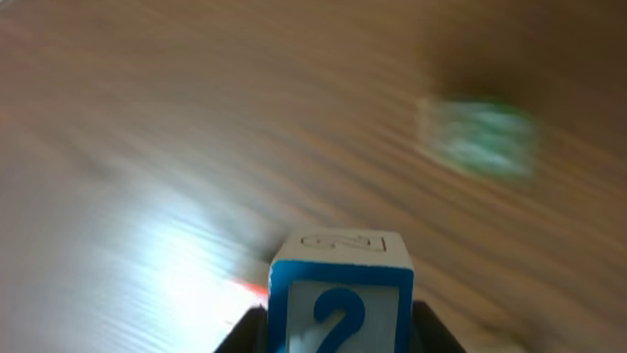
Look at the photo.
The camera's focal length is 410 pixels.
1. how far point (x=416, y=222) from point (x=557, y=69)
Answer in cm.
10.7
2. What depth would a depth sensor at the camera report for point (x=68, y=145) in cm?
23.3
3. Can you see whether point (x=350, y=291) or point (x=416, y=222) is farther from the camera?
point (x=416, y=222)
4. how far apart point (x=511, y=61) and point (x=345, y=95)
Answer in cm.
8.7
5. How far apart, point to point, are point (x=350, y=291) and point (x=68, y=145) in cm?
21.3
